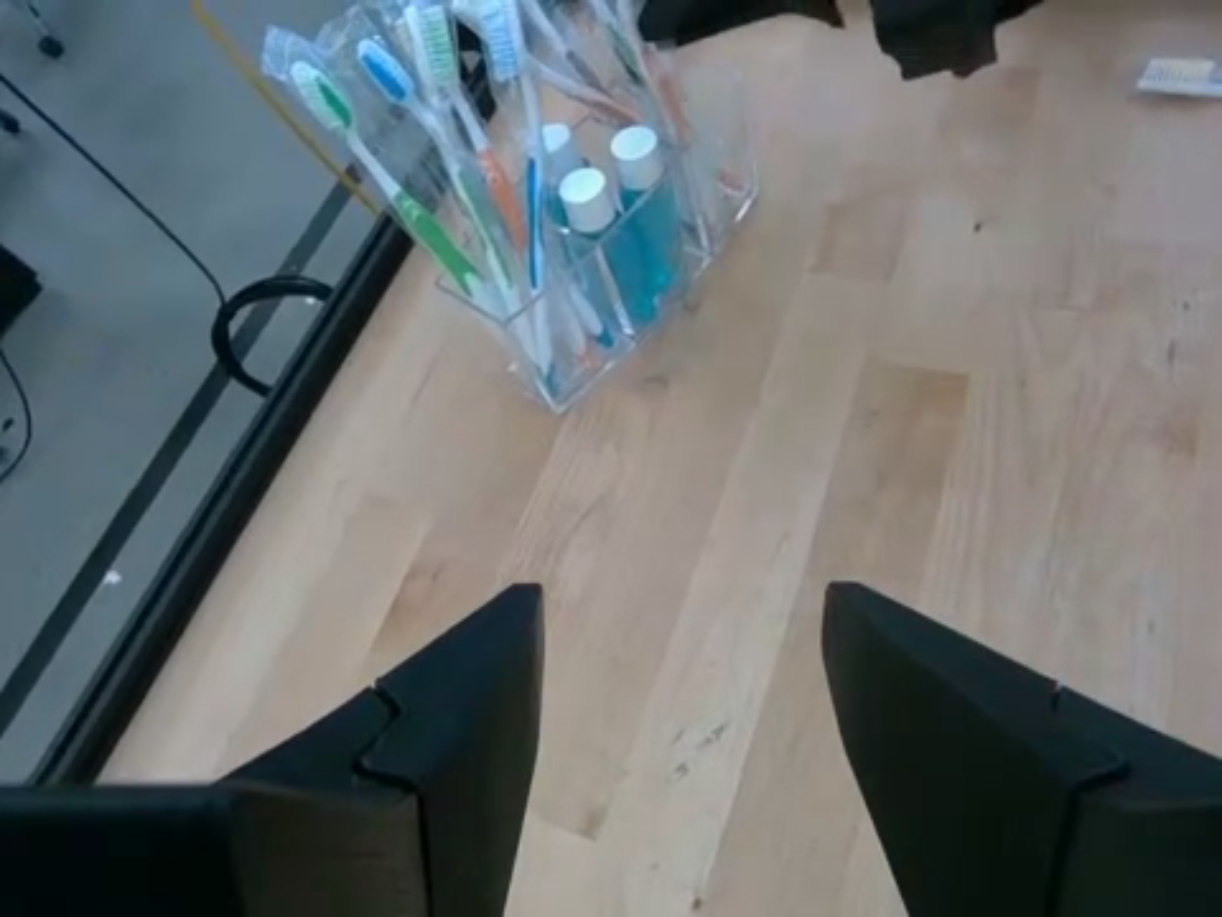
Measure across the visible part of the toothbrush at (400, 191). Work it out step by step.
Actual span: about 12.6 cm
Opposite edges: (293, 62), (485, 293)
Apparent span = sqrt((485 - 293)^2 + (293 - 62)^2) = 300 px
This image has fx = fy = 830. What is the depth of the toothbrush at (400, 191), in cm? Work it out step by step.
Depth = focal length * actual span / apparent span = 830 * 12.6 / 300 = 34.9 cm
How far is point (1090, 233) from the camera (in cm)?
40.6
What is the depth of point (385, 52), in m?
0.341
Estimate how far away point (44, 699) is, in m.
1.517
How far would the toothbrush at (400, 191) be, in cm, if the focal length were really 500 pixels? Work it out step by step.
Depth = focal length * actual span / apparent span = 500 * 12.6 / 300 = 21.0 cm
